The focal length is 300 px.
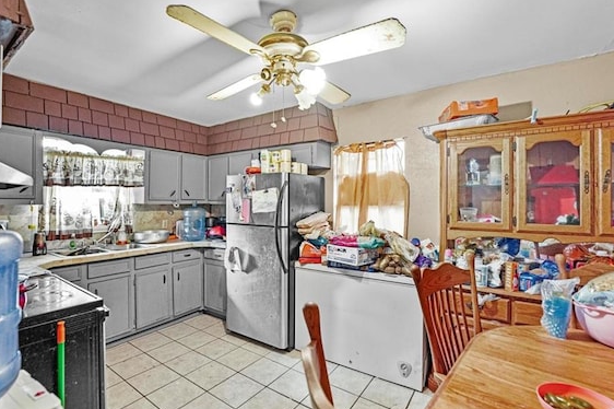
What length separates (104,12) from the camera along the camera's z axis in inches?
69.3

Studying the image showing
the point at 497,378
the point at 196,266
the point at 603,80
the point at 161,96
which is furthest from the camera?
the point at 196,266

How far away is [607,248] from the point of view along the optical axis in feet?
6.75

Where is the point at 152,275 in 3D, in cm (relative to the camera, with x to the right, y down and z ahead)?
(-175, 80, 335)

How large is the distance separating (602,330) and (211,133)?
4.44 meters

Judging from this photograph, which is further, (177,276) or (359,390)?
(177,276)

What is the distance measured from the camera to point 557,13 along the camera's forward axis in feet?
5.98

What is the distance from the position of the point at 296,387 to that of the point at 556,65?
10.7 ft

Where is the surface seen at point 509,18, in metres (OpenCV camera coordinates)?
(1.20, -1.10, 1.85)

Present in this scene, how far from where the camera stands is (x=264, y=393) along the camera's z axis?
2300mm

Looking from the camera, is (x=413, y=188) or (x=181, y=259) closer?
(x=413, y=188)

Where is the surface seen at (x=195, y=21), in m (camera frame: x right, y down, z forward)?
(-0.51, -0.82, 1.37)

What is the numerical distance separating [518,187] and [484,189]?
9.0 inches

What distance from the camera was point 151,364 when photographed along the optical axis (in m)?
2.68

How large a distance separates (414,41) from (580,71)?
1378 mm

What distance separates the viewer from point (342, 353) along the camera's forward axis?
2697 millimetres

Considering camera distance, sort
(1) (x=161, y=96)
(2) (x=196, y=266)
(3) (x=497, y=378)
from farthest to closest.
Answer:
(2) (x=196, y=266) → (1) (x=161, y=96) → (3) (x=497, y=378)

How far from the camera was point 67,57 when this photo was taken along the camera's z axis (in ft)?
7.62

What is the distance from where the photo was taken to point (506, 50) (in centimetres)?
225

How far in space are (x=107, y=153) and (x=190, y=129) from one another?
117 centimetres

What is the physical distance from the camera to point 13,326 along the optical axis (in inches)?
33.5

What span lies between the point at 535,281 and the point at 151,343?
3460 mm

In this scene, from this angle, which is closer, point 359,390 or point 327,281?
point 359,390
